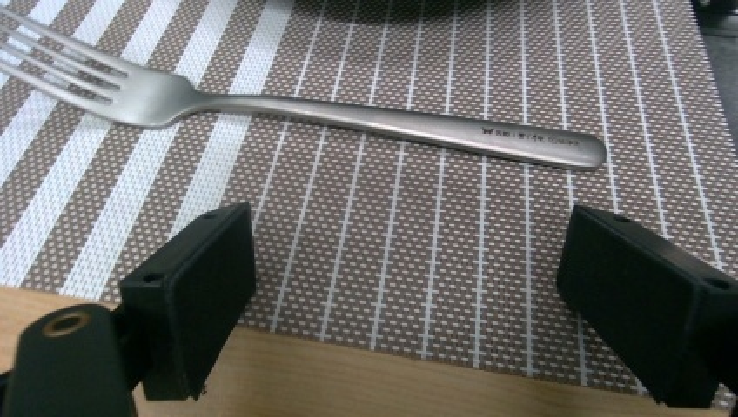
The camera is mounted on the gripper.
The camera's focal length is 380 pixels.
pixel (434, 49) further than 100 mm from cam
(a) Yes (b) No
a

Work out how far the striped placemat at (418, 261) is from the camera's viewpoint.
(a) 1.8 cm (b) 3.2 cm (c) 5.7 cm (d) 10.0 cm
d

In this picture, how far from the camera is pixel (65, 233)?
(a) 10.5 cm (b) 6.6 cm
a

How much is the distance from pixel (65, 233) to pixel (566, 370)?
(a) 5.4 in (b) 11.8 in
a

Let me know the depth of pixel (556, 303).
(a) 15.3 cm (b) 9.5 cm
b

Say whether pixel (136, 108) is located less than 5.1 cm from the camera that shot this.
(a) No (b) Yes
a

